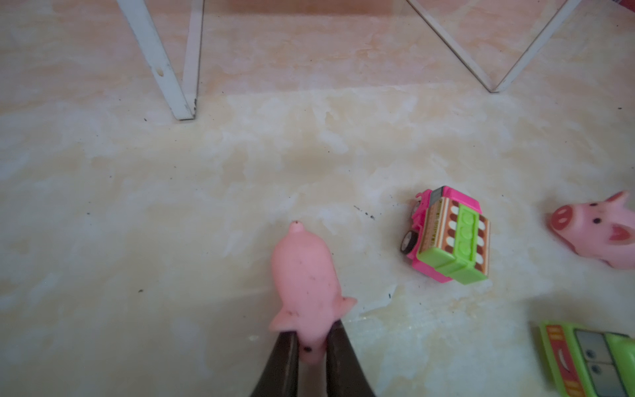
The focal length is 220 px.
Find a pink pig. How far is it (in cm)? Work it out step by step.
Location: (316, 305)
Edges: (273, 274), (342, 316)
Size in the image = √((342 − 273)² + (316 − 274)²) = 81 px
Physical size ≈ 3.1 cm
Distance from the camera = focal length × physical size ÷ size in the image = 220 × 3.1 ÷ 81 = 8.4 cm
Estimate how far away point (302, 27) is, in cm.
25.0
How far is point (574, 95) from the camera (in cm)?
23.0
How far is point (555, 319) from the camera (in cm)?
11.7
